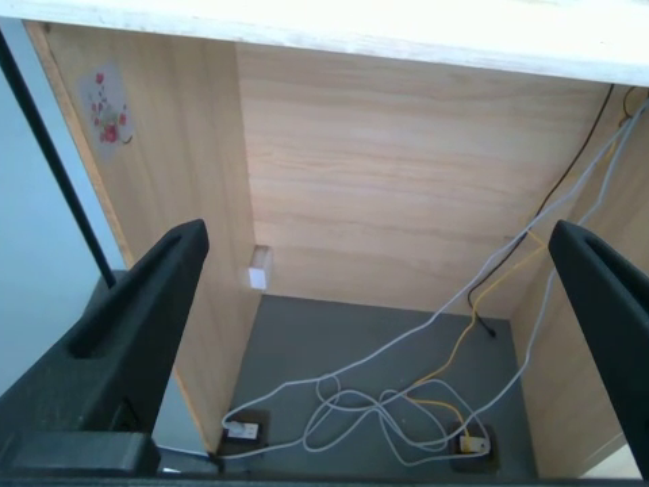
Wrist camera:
the point at column 507, row 456 / the point at column 269, row 291 distance (cm)	78
distance between the point at column 349, row 23 and the point at column 545, row 35 (cm)	13
the point at column 360, row 360 depth (from camera) (cm)	122
camera range to the point at column 507, row 456 (cm)	108
nearest to cam (the point at column 349, row 23|the point at column 204, row 322)	point at column 349, row 23
